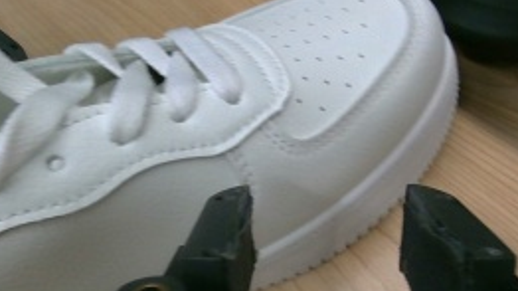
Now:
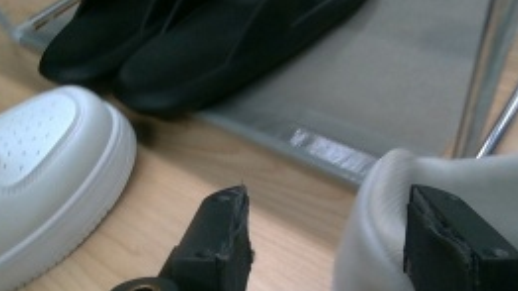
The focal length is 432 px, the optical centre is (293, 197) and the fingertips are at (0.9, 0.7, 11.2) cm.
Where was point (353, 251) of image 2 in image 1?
out of view
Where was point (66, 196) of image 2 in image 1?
[368, 169]
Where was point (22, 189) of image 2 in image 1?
[319, 147]
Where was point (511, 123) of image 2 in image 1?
out of view
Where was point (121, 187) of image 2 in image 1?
[427, 164]
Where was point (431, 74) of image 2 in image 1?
out of view
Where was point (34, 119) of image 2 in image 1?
[334, 23]
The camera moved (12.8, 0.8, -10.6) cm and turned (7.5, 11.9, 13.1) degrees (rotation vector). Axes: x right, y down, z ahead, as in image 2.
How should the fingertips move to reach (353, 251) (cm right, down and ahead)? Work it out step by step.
Same point in image 1: out of view, so can't triangulate
Estimated depth ≈ 14.1 cm
Right of the camera = (x - centre x) × depth / focal length = (353 - 293) × 14.1 / 432 = 2.0 cm
Down from the camera = (y - centre y) × depth / focal length = (251 - 197) × 14.1 / 432 = 1.8 cm
Offset = (right, down, depth) - fingertips = (2.0, 1.8, 14.1) - (0.9, 0.7, 11.2) = (1.1, 1.1, 2.9) cm
Is that point where the fingertips would close? no
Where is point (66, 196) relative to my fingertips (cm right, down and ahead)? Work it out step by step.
Same point in image 1: (368, 169)
Lens distortion: small
With the camera's turn undone = (368, 169) rotated by (-7.5, -11.9, -13.1) degrees = (276, 219)
Disparity in x = 276 - 66 = 210 px
Pixels from centre = 276 - 293 = -17 px
Depth = (focal length × move right - pixels from centre × move ahead) / disparity = (432 × 12.8 - (-17) × (-10.6)) / 210 = (5529.6 - 180.2) / 210 = 5349.4 / 210 = 25.5 cm
Right of the camera = (x - centre x) × depth / focal length = (66 - 293) × 25.5 / 432 = -13.4 cm
Down from the camera = (y - centre y) × depth / focal length = (196 - 197) × 25.5 / 432 = -0.1 cm
Offset = (right, down, depth) - fingertips = (-13.4, -0.1, 25.5) - (0.9, 0.7, 11.2) = (-14.3, -0.8, 14.3) cm
Is that point where the fingertips would close? no
